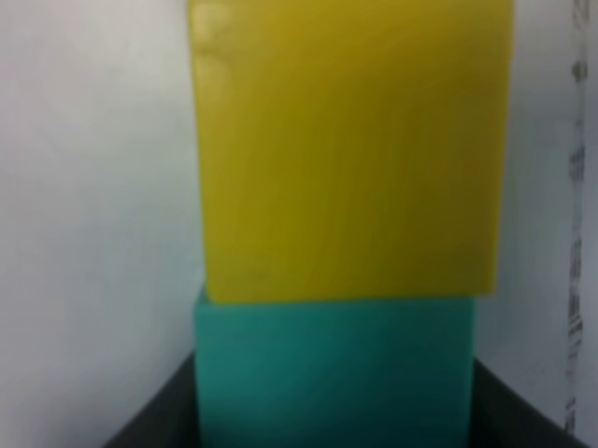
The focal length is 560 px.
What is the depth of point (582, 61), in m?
0.111
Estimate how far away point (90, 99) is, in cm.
10.8
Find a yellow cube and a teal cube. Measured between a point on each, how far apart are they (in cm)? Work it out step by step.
Yellow cube: at (350, 150), depth ≈ 7.8 cm
Teal cube: at (332, 369), depth ≈ 8.8 cm
Difference across the image ≈ 3.3 cm
Depth difference = 8.8 − 7.8 = 1.0 cm
Straight-line distance = √(difference across the image² + depth difference²) = √(3.3² + 1.0²) = 3.4 cm
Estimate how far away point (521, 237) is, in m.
0.120
